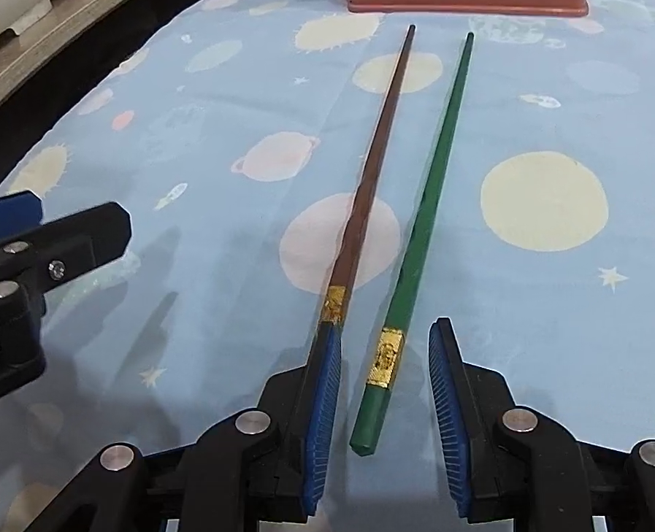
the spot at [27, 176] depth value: 27.9 centimeters.
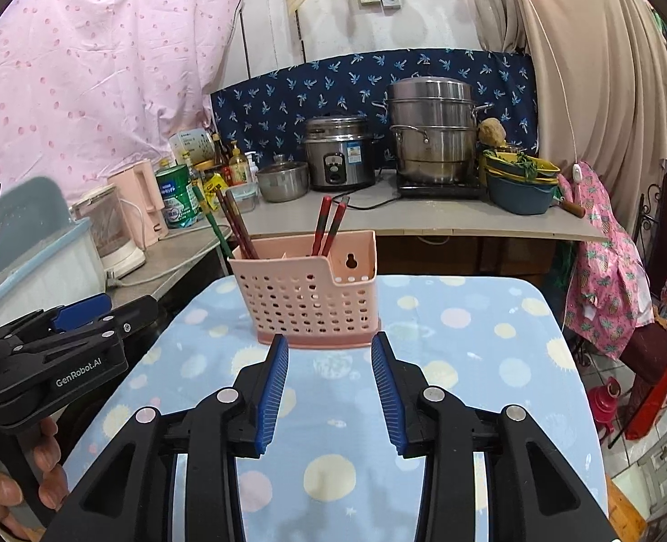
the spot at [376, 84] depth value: 93.3 centimeters.
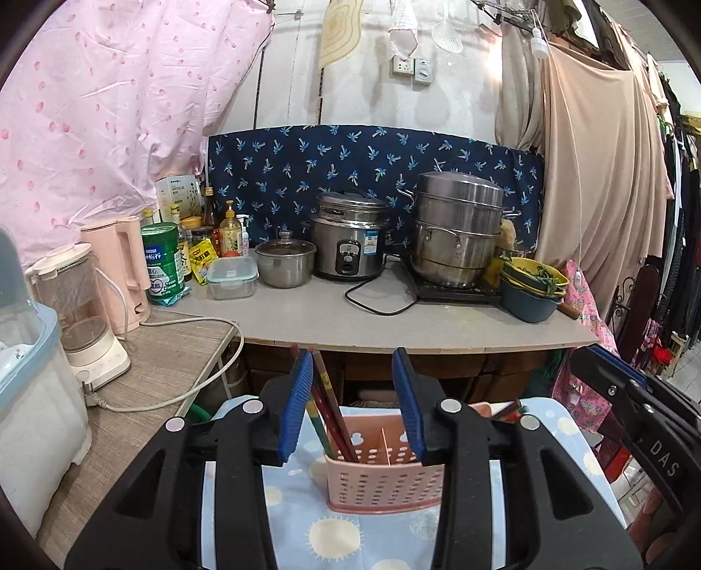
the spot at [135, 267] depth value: 41.2 centimeters.
